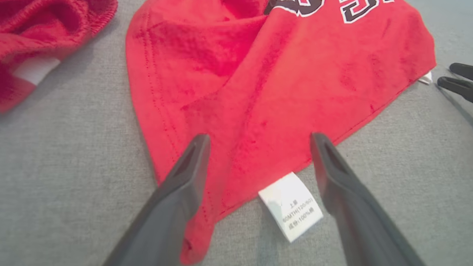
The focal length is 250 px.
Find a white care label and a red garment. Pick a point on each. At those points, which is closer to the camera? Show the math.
White care label: pixel (288, 199), depth ≈ 14.3 cm
Red garment: pixel (256, 78), depth ≈ 18.3 cm
Compare the depths: 14.3 < 18.3
Closer to the camera: white care label
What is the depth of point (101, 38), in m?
0.179
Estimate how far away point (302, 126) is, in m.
0.179
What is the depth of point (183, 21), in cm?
18.8
